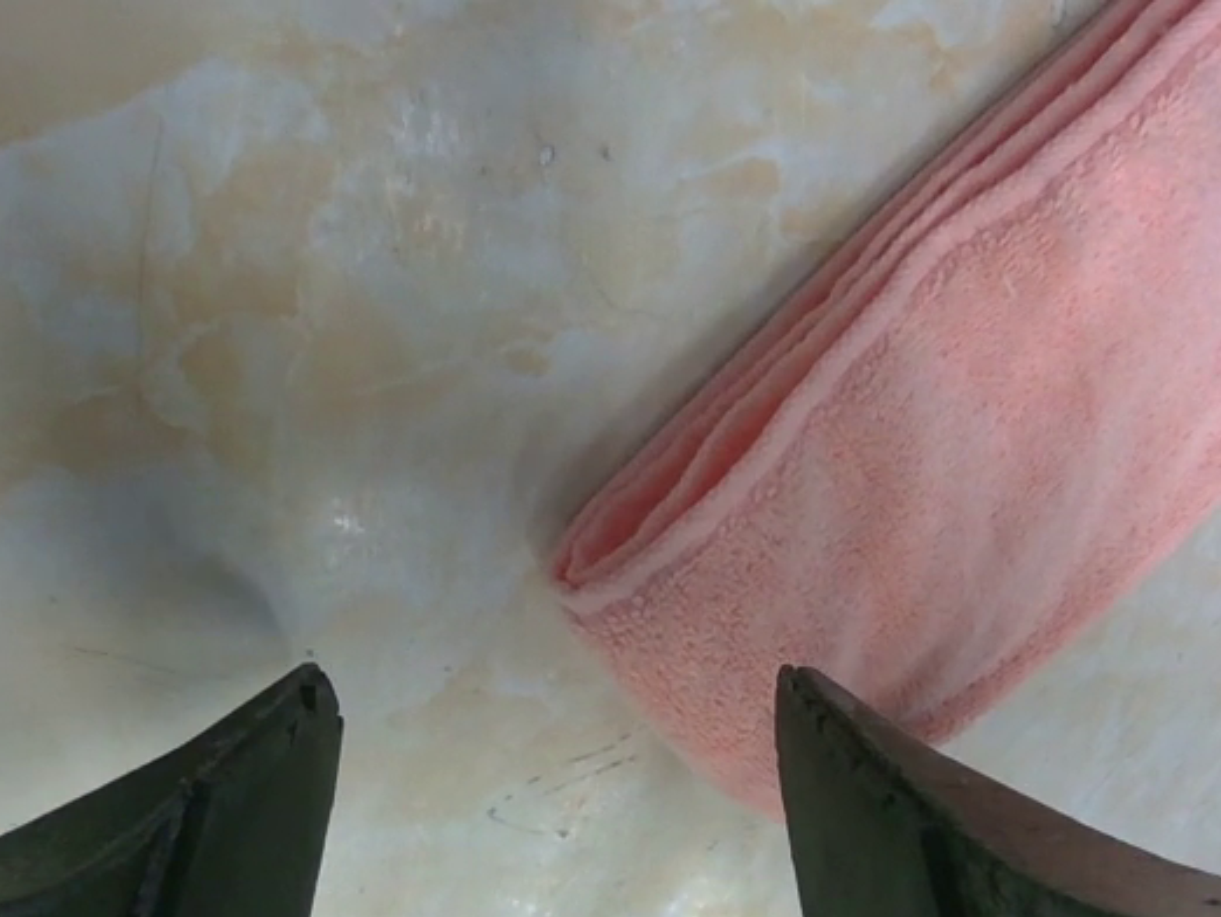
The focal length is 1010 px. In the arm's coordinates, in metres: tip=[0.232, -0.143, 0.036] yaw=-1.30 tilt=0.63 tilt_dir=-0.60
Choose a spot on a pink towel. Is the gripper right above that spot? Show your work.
Pink towel: pixel (1182, 239)
Going straight down, the gripper lands at: (476, 611)
Error right in the image ≈ 0.145 m
Error up in the image ≈ 0.052 m
Image right, in the arm's axes = (cos(yaw), sin(yaw)) = (cos(-1.30), sin(-1.30)) = (0.267, -0.964)
Image up, in the arm's axes = (-sin(yaw), cos(yaw)) = (0.964, 0.267)
Move = error right · image right + error up · image up = 0.145 · (0.267, -0.964) + 0.052 · (0.964, 0.267) = (0.089, -0.126) m
Target = tip + move = (0.232, -0.143) + (0.089, -0.126) = (0.321, -0.269) m
Length of the move = √(0.089² + (-0.126)²) = 0.154 m
Lined up (within 0.02 m)? 0.154 ≥ 0.02, so no
